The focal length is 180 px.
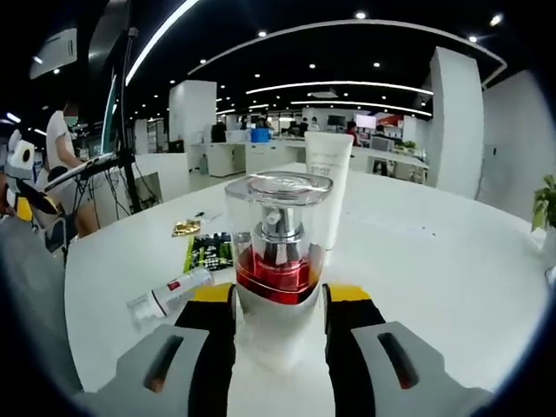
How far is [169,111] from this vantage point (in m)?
3.980

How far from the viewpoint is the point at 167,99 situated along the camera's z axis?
407.0 centimetres

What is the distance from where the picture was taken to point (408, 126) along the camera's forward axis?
14.204 ft

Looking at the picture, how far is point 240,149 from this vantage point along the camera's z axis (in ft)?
12.537

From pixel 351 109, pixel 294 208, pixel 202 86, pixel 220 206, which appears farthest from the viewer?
pixel 351 109

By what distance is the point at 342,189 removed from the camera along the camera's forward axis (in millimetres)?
217

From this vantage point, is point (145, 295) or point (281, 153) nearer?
point (145, 295)

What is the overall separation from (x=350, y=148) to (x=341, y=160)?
18mm

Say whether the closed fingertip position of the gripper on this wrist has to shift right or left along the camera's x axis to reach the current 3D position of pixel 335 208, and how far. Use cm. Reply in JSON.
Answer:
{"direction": "right", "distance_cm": 6.0}

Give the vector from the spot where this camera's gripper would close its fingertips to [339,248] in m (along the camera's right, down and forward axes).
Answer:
(0.092, 0.018, 0.172)

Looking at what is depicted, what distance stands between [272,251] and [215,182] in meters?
3.527

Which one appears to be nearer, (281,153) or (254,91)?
(281,153)

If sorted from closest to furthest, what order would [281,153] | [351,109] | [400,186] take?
[400,186]
[281,153]
[351,109]

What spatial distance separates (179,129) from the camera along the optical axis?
3.943m

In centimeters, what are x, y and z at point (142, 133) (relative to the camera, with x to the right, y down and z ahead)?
(-426.9, -224.8, 425.8)

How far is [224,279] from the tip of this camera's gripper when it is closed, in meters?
0.141

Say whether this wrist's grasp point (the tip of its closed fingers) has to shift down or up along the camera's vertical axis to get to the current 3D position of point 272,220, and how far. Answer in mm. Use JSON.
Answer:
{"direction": "up", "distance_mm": 50}

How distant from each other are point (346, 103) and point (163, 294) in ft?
21.612

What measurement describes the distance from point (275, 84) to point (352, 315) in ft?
19.938

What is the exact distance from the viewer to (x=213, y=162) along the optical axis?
366.7 centimetres

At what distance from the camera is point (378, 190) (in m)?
0.604

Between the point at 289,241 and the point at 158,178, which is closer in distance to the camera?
the point at 289,241

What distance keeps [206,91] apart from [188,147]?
161.6 cm

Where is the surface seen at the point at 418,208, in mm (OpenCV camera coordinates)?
(425, 12, 446)

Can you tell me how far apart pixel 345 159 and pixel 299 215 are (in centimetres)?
16.1

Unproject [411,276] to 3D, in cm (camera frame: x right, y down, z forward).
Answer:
(20.1, 10.9, 21.2)

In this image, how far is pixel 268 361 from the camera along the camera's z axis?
0.125 m
